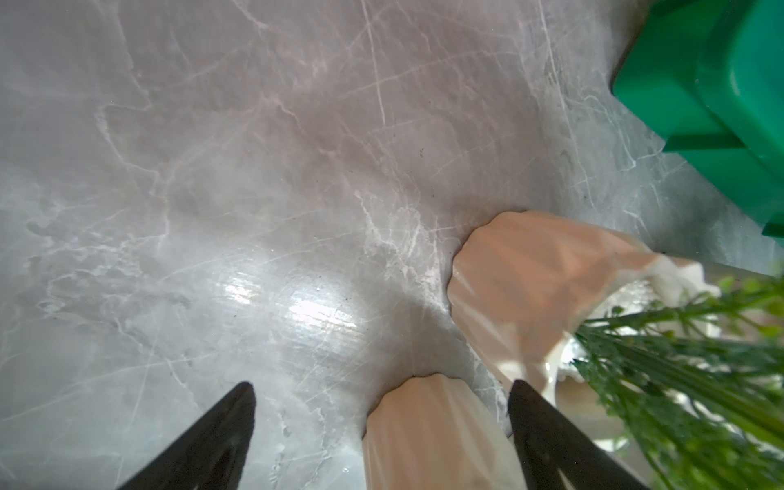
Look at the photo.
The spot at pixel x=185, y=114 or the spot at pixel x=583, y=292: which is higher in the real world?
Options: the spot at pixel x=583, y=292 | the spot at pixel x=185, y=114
the spot at pixel x=583, y=292
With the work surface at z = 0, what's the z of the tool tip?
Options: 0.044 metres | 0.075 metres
0.075 metres
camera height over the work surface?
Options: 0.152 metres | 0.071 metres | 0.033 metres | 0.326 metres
0.152 metres
